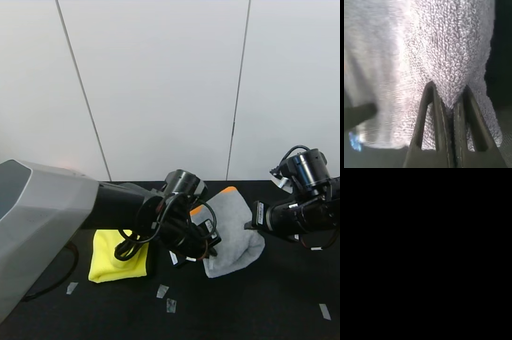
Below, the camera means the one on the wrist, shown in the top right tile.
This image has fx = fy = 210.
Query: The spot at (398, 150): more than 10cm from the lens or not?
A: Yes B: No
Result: A: Yes
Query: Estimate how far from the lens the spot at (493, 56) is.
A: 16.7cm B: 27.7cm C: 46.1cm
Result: A: 16.7cm
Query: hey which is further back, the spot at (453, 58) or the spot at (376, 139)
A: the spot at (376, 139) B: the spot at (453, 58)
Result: A: the spot at (376, 139)
